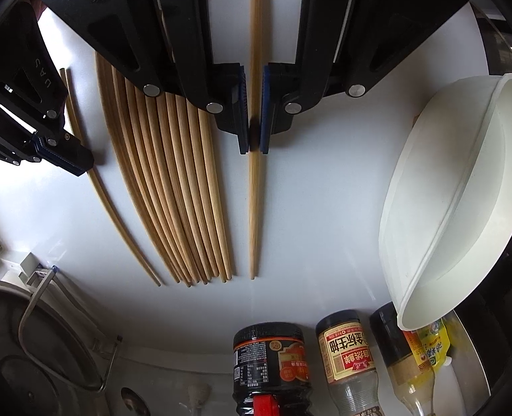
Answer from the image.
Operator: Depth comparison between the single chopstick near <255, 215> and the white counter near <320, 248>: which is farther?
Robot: The white counter.
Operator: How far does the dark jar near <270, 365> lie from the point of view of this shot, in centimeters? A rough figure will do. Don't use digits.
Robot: Nineteen centimetres.
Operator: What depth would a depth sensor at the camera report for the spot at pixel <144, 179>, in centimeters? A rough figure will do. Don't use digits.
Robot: Fourteen centimetres.
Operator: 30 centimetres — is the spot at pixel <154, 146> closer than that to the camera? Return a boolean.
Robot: True
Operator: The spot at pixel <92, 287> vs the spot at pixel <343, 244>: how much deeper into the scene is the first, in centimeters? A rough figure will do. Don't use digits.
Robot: Four centimetres.
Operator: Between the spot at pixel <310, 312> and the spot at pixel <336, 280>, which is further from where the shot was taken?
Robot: The spot at pixel <310, 312>.
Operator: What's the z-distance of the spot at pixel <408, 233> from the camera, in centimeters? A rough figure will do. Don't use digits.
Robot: Eleven centimetres.
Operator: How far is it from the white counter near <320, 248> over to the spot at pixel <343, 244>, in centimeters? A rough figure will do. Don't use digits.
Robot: Two centimetres.
